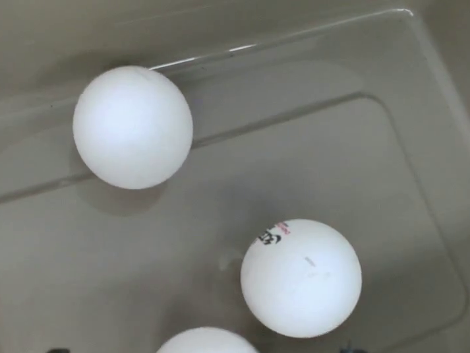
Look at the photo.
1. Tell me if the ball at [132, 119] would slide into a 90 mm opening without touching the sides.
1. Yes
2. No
1
